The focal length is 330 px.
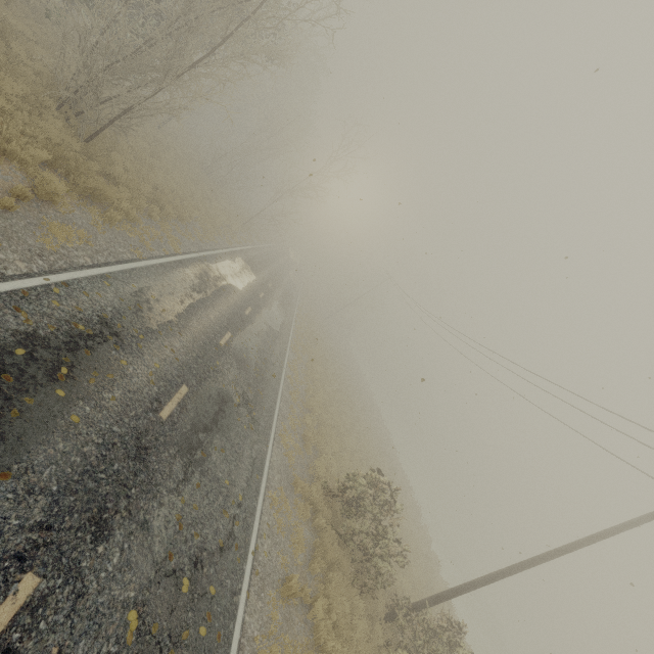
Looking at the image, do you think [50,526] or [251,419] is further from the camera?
[251,419]

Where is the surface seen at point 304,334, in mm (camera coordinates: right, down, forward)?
(-2047, 682, 29109)

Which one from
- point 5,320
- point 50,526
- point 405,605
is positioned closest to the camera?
point 50,526

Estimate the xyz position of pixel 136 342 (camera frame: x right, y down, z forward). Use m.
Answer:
(-4.60, 0.38, 7.89)

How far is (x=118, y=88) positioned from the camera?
1120cm

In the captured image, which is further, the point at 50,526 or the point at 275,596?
the point at 275,596

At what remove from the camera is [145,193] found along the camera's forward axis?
13.9 meters

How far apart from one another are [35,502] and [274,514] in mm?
6276

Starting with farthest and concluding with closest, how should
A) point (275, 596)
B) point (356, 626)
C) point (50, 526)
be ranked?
point (356, 626) > point (275, 596) > point (50, 526)

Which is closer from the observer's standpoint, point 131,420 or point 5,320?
point 5,320

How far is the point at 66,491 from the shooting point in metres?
4.66

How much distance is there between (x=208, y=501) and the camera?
7066 mm

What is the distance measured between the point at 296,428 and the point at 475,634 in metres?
24.3

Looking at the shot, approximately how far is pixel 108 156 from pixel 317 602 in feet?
56.6

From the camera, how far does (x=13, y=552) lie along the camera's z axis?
149 inches

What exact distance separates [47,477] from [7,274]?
159 inches

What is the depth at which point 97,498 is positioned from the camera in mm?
4980

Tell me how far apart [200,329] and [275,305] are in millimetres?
13310

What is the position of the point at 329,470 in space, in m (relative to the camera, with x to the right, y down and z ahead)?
(0.11, 6.33, 14.41)

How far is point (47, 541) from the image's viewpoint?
4.14 metres
